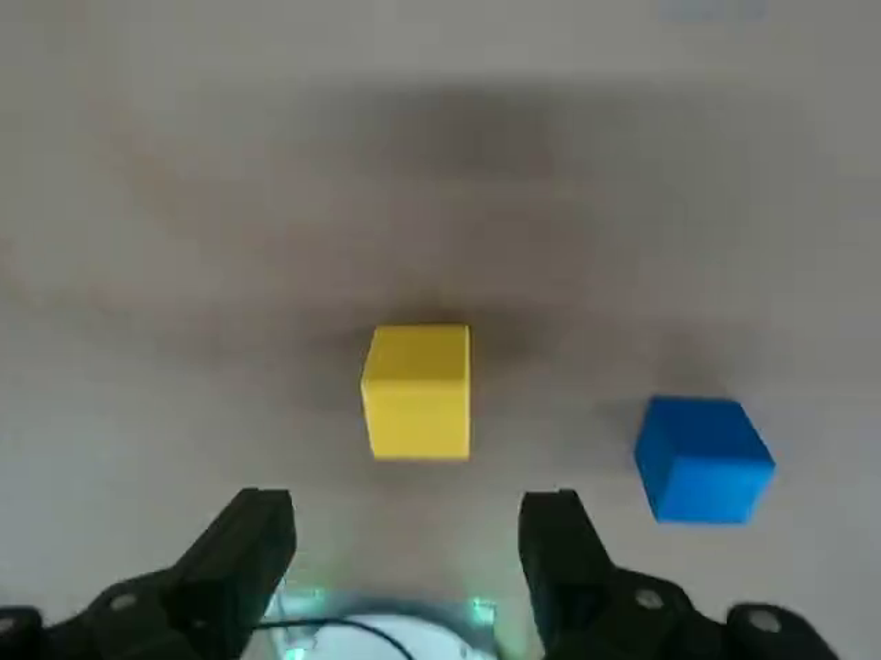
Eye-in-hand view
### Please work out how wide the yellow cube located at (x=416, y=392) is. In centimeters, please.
5.0 centimeters.

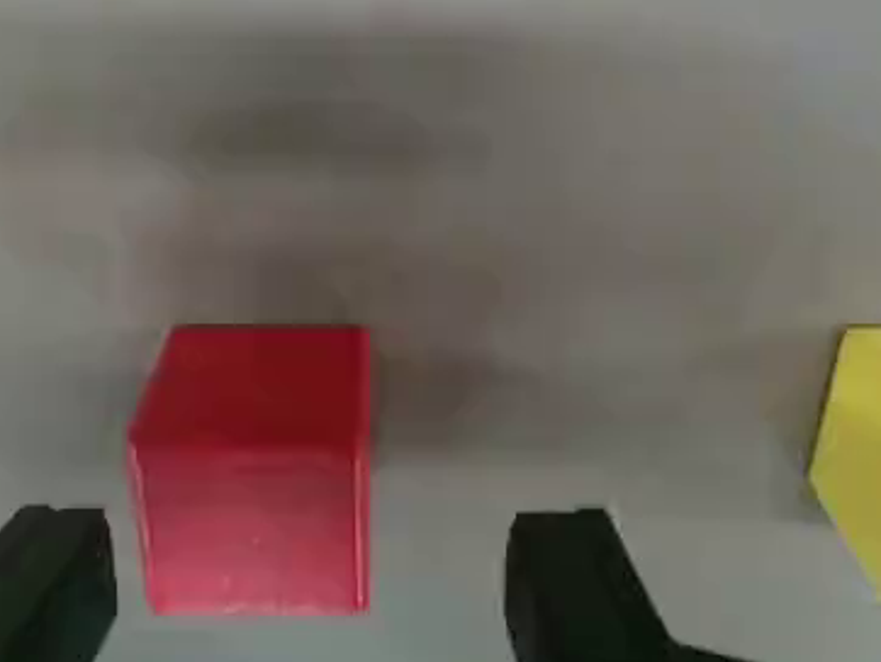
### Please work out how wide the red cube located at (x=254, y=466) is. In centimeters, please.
4.7 centimeters.

